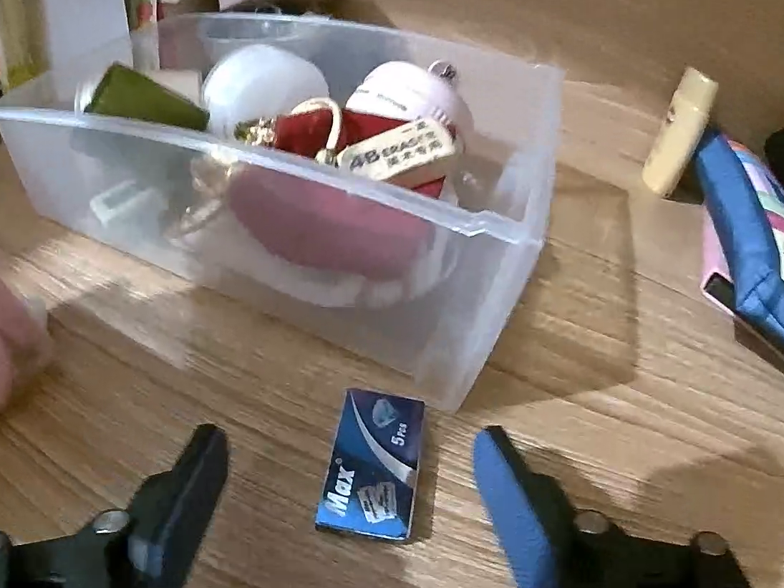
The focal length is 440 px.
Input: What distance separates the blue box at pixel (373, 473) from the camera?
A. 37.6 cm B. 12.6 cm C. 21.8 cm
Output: B
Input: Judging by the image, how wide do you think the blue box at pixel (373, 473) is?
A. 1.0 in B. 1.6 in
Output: A
